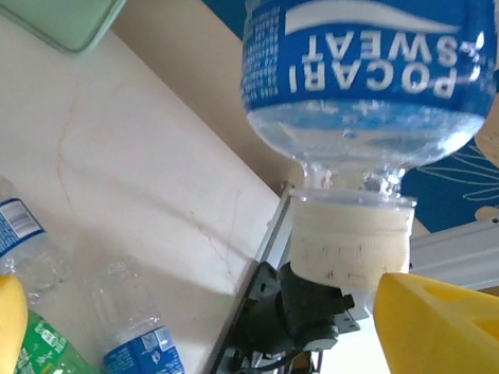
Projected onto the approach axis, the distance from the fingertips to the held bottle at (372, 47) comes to 3 cm.
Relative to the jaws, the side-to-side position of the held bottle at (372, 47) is 4 cm right.
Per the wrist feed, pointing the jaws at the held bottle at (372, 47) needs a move up.
